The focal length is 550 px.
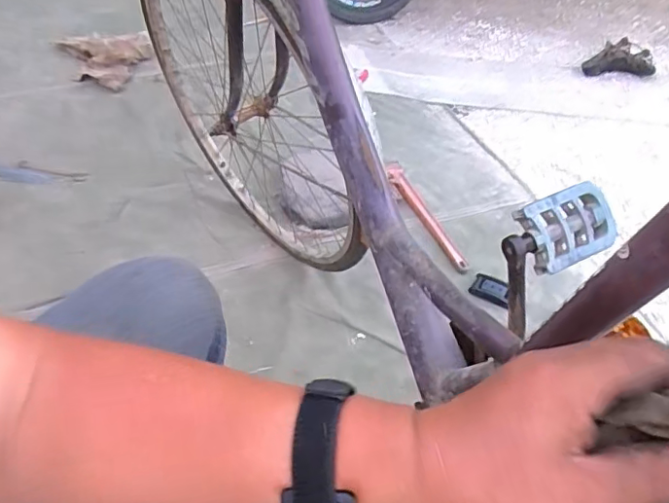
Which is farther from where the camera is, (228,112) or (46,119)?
(46,119)

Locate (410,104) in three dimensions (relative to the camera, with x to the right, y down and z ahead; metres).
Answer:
(0.212, -0.407, 1.498)

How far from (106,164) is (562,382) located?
4.577ft

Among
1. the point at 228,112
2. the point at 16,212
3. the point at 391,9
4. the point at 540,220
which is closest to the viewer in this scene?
the point at 540,220

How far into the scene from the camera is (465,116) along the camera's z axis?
4.790ft

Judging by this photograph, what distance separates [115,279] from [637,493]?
0.423 metres

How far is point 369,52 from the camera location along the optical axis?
1.654m

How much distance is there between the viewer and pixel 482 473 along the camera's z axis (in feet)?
0.753

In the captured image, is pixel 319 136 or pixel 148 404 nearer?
pixel 148 404

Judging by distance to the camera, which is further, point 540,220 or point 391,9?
point 391,9

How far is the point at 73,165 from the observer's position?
4.641ft

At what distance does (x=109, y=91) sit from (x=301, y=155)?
867mm

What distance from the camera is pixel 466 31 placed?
172.7 cm

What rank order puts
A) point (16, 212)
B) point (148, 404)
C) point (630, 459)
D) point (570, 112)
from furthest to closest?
1. point (570, 112)
2. point (16, 212)
3. point (148, 404)
4. point (630, 459)

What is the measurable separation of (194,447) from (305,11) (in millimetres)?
437

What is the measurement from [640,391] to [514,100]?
4.544 ft

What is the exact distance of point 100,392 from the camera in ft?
0.870

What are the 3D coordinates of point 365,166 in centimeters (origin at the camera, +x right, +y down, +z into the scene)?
(3.1, -8.4, 54.0)

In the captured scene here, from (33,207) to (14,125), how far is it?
0.436m

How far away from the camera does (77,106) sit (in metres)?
1.592

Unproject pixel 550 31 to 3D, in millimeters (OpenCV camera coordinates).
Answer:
(691, -702, 1709)

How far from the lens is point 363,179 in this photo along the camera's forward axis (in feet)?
1.781

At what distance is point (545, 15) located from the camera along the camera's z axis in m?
1.758
